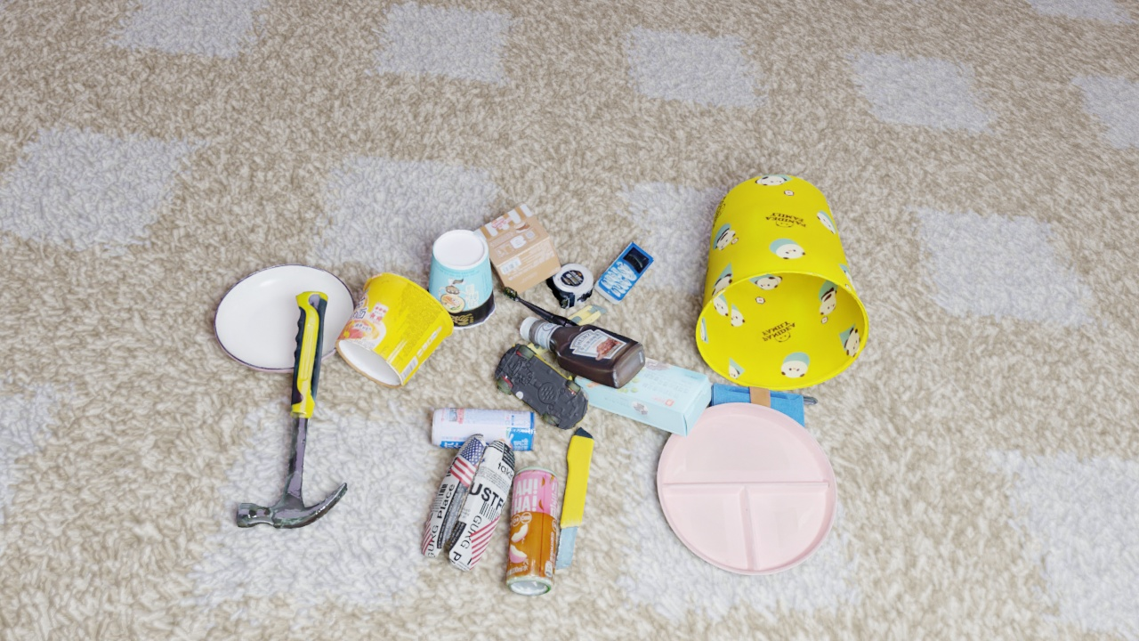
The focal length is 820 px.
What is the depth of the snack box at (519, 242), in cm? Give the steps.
Edges: (500, 215), (538, 282)
Physical size ≈ 11.8 cm
Size in pixels = √((538 − 500)² + (282 − 215)²) = 77 px
Depth = focal length × physical size ÷ size in pixels = 820 × 11.8 ÷ 77 = 125.7 cm
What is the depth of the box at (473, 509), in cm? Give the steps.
Edges: (503, 440), (449, 560)
Physical size ≈ 16.2 cm
Size in pixels = √((503 − 449)² + (560 − 440)²) = 132 px
Depth = focal length × physical size ÷ size in pixels = 820 × 16.2 ÷ 132 = 100.6 cm
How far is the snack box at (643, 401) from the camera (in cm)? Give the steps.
Edges: (576, 377), (698, 417)
Physical size ≈ 17.6 cm
Size in pixels = √((698 − 576)² + (417 − 377)²) = 128 px
Depth = focal length × physical size ÷ size in pixels = 820 × 17.6 ÷ 128 = 112.8 cm
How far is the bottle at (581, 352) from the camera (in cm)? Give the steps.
Edges: (520, 326), (641, 369)
Physical size ≈ 17.9 cm
Size in pixels = √((641 − 520)² + (369 − 326)²) = 128 px
Depth = focal length × physical size ÷ size in pixels = 820 × 17.9 ÷ 128 = 114.7 cm
